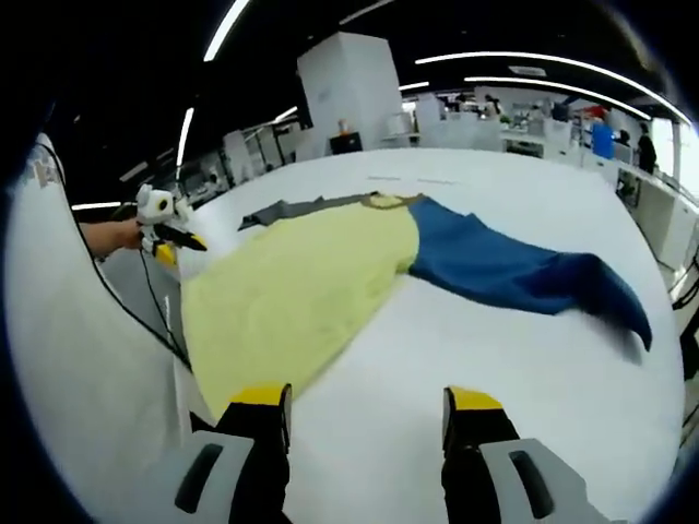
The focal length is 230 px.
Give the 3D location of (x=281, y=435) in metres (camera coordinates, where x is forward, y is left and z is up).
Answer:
(0.066, 0.029, -0.056)

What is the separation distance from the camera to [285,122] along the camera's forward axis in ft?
14.408

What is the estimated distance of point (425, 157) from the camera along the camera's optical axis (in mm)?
790

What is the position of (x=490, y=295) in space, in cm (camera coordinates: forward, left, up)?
(18.5, -11.6, -1.4)

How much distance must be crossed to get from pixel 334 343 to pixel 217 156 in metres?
6.154

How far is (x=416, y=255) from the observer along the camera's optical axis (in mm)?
250

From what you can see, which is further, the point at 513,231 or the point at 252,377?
the point at 513,231

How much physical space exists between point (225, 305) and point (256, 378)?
14.2cm

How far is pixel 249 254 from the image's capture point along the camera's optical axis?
37.2cm

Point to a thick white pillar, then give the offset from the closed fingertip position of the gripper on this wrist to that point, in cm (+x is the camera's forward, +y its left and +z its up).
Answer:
[338, 87], offset (222.1, 33.0, 268.4)

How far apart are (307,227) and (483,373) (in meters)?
0.361

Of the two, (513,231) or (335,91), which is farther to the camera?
(335,91)

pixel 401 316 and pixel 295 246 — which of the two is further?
pixel 295 246

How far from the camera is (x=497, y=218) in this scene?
300mm

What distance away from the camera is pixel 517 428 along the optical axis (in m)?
0.095

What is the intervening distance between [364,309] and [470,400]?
0.134 m

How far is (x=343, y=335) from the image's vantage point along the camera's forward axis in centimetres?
18.5

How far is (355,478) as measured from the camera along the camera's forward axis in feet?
0.317

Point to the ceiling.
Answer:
[130,67]
